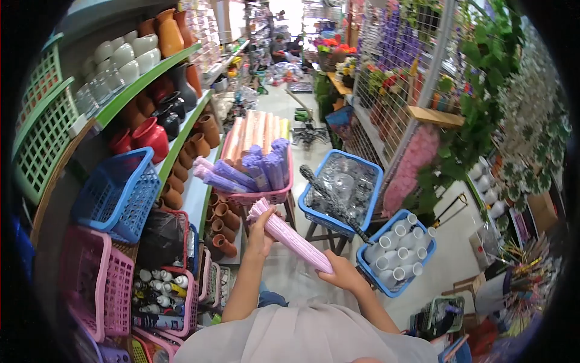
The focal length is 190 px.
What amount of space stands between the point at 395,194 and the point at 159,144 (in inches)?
45.47

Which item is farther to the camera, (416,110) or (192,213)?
(192,213)

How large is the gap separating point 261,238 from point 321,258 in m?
0.155

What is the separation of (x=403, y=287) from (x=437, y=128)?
738 mm

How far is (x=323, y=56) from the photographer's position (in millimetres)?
1906

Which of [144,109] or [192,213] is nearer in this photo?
[144,109]

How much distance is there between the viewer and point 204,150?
44.56 inches

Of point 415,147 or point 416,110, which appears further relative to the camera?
point 415,147

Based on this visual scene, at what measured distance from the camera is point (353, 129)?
1.549m

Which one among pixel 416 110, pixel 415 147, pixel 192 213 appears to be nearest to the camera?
pixel 416 110

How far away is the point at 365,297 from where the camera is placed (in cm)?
35.2

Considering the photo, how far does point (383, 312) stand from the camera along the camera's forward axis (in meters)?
0.323

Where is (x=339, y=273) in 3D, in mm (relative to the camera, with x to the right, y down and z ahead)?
(111, 228, 401)

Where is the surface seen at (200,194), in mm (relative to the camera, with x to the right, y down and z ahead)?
(-536, 83, 957)

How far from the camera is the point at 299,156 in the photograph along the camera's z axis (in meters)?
2.125

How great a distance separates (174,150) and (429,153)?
3.720 ft

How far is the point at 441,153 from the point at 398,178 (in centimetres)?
28.2

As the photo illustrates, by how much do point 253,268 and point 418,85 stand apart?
0.967m

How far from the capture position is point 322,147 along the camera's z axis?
2097 mm

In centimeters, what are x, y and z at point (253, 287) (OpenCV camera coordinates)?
(-9.5, 25.1, 37.0)

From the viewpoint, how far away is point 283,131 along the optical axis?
0.842 meters

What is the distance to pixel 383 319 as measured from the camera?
305mm

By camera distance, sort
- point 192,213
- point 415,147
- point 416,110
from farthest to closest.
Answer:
point 192,213 > point 415,147 > point 416,110
